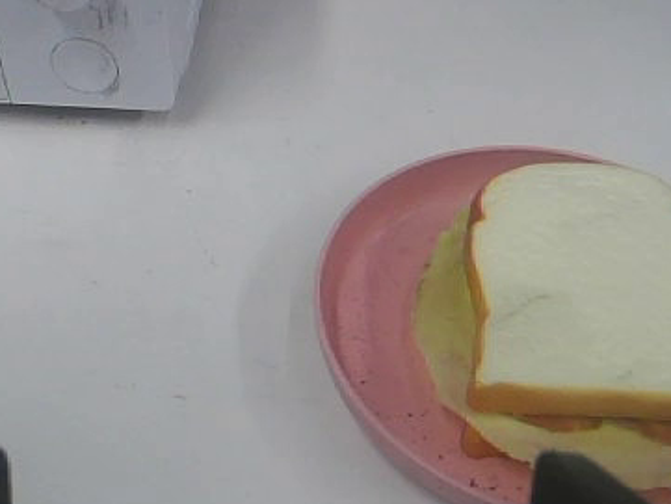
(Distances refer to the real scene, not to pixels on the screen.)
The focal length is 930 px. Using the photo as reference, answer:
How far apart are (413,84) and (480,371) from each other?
0.249m

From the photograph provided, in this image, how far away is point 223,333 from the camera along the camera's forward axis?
1.437 feet

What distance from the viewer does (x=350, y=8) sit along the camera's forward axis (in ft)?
2.048

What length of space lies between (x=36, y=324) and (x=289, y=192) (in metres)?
0.152

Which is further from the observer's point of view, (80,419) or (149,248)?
(149,248)

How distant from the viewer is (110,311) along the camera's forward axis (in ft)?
1.458

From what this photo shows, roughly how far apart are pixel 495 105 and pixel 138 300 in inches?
9.78

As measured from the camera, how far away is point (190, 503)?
0.379 meters

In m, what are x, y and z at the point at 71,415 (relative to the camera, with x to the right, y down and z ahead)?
(-0.117, 0.073, 0.404)

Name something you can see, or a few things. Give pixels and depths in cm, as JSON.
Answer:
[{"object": "sandwich", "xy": [603, 309], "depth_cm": 39.3}, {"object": "pink plate", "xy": [368, 263], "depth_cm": 46.0}]

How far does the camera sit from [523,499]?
385mm

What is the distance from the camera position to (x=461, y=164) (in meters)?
0.486

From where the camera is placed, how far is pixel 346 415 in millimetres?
411

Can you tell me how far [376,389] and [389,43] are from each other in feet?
0.878

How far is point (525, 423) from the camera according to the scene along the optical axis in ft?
1.241

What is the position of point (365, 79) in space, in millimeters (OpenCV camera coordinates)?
(18, -106, 575)

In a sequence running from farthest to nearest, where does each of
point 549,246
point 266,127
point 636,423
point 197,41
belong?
point 197,41, point 266,127, point 549,246, point 636,423

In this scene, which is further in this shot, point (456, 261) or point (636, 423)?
point (456, 261)
